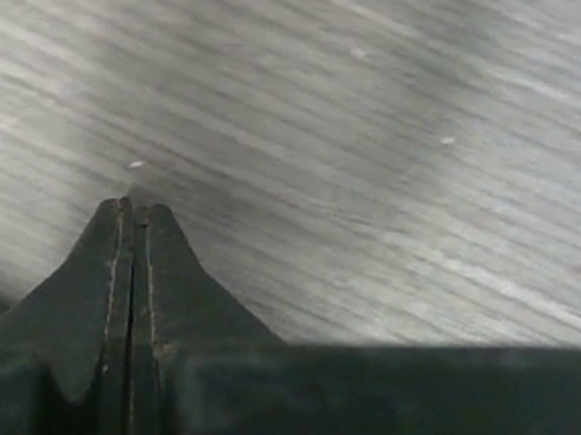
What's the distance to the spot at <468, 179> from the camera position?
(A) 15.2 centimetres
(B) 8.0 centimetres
A
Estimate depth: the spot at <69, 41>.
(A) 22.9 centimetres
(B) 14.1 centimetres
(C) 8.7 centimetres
B
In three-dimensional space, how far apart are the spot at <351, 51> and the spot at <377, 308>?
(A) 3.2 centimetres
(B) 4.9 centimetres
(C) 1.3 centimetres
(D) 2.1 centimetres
B
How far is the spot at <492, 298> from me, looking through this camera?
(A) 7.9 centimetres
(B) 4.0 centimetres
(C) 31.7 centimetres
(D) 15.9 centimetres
D
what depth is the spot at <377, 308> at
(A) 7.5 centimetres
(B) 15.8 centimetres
B
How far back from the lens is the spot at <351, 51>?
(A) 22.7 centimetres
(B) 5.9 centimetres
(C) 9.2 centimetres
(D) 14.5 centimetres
D
